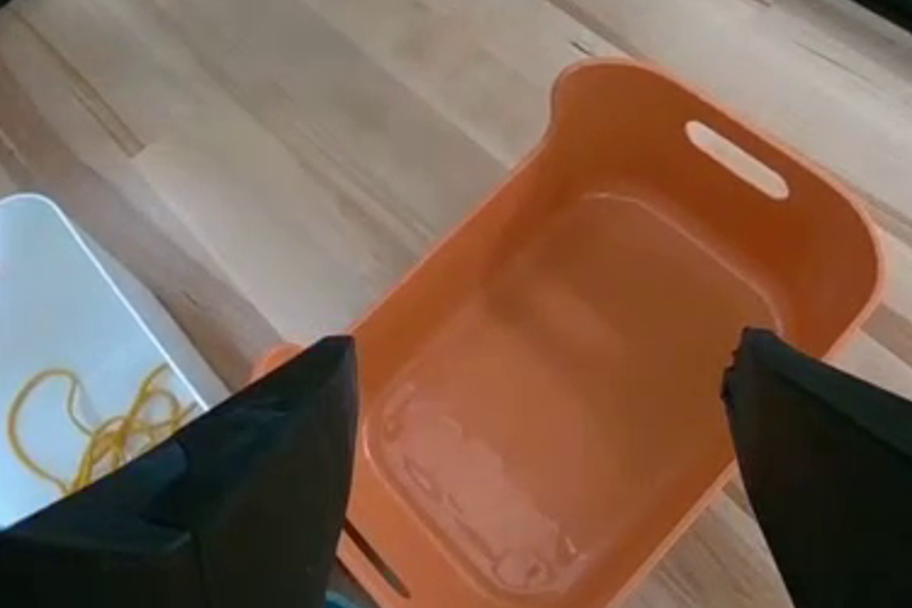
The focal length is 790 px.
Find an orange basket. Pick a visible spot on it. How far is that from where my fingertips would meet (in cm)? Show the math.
Where the fingertips would meet: at (556, 366), depth ≈ 10.9 cm
Orange basket: at (545, 344), depth ≈ 34.9 cm
Forward = object depth - fingertip depth = 34.9 - 10.9 = 24.0 cm
Right of the fingertips ≈ 1.9 cm
Down from the fingertips ≈ 3.1 cm
Total distance = sqrt(forward^2 + right^2 + down^2) = sqrt(24.0^2 + 1.9^2 + 3.1^2) = 24.3 cm
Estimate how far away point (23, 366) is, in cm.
37.8
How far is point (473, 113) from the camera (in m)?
0.413
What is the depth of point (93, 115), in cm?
45.7
